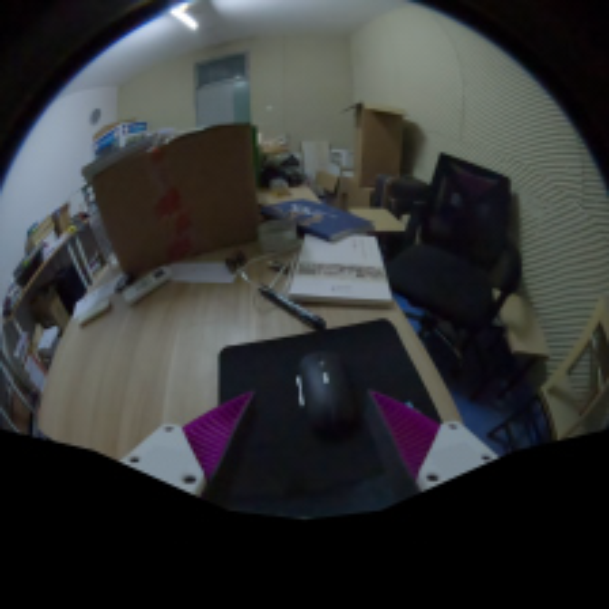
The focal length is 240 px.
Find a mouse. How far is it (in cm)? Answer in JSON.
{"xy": [327, 398], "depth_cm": 22.7}
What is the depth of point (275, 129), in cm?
278.8
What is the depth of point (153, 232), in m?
0.474
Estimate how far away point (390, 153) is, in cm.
163.9
